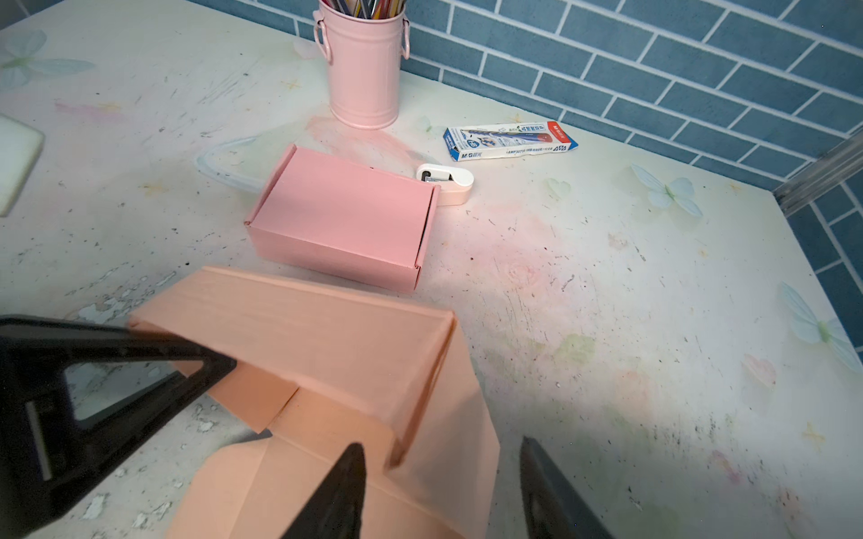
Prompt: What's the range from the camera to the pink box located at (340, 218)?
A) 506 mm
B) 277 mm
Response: B

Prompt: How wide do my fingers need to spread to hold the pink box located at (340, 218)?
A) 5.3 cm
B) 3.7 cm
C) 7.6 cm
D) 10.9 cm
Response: D

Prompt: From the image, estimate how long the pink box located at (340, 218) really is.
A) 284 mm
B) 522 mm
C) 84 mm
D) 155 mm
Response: D

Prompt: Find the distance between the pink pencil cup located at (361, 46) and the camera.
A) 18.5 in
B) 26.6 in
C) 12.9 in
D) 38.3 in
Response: C

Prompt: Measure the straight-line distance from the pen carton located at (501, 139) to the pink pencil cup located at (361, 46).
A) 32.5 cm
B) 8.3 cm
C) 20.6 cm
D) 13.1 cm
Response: C

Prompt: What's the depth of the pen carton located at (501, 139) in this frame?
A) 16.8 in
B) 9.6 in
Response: A

